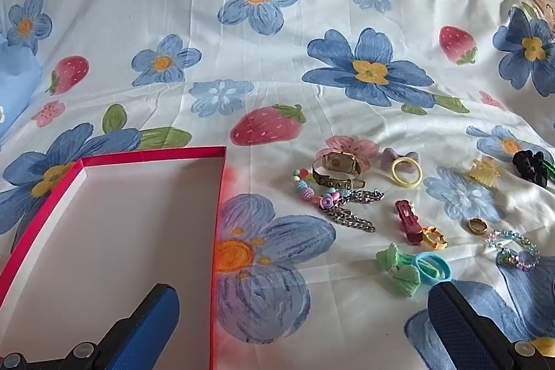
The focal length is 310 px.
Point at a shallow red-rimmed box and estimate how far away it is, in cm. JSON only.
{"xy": [127, 222], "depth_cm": 28.1}
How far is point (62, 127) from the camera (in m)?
0.418
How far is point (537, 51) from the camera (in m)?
0.598
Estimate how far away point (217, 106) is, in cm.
49.7
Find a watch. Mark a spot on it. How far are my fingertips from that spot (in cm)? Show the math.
Where the fingertips would meet: at (302, 278), depth ~ 13.1 cm
Watch: at (336, 162), depth ~ 36.7 cm
Ahead = object depth - fingertip depth = 36.7 - 13.1 = 23.6 cm
Right of the fingertips ~ 4.0 cm
Down from the fingertips ~ -7.7 cm
Total distance = sqrt(ahead**2 + right**2 + down**2) = sqrt(23.6**2 + 4.0**2 + (-7.7)**2) = 25.1 cm
